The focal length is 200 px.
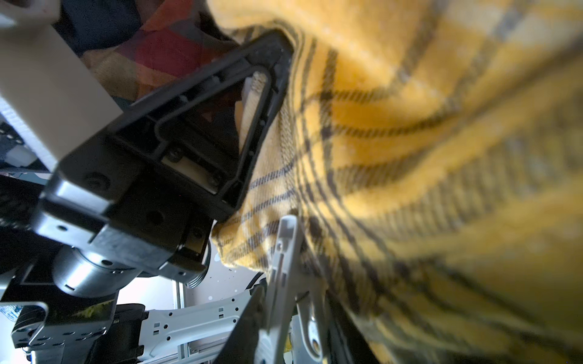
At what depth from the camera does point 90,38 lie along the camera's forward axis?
0.201 meters

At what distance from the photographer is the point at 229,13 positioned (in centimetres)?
7.8

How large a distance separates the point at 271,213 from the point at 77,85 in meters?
0.107

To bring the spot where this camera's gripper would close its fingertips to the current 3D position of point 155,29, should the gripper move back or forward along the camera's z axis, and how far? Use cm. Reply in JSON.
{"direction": "forward", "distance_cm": 7.5}

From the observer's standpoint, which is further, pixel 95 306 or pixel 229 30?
pixel 95 306

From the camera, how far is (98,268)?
0.421ft

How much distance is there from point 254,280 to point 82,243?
462 mm

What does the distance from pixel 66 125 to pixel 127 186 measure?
4.1cm

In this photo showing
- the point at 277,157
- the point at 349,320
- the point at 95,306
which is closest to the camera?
the point at 349,320

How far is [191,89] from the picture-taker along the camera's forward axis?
3.38 inches

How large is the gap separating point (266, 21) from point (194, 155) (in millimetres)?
64

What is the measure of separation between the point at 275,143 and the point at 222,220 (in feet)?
0.176

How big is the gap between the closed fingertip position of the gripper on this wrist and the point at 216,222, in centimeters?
5.9

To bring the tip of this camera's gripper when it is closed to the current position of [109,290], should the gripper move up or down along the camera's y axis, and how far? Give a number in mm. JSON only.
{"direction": "down", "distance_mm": 25}

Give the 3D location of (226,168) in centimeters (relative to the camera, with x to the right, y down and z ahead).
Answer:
(-3.4, -0.6, 10.6)

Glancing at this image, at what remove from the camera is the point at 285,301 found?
0.248 feet

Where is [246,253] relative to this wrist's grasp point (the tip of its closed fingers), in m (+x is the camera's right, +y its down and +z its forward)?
(-0.023, -0.016, 0.007)

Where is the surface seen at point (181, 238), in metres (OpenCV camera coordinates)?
(-0.054, 0.027, 0.099)

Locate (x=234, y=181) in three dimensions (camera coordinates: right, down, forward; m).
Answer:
(-0.030, 0.001, 0.108)

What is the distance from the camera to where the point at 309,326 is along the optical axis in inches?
3.17

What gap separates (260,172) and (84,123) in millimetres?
83

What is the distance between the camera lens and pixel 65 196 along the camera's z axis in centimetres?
6.9

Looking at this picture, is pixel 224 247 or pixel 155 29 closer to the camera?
pixel 224 247

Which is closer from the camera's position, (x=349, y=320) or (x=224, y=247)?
(x=349, y=320)

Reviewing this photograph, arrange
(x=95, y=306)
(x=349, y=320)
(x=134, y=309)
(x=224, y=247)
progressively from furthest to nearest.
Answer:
(x=134, y=309) → (x=95, y=306) → (x=224, y=247) → (x=349, y=320)

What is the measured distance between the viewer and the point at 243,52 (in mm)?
78

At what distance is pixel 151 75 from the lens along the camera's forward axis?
0.185 metres
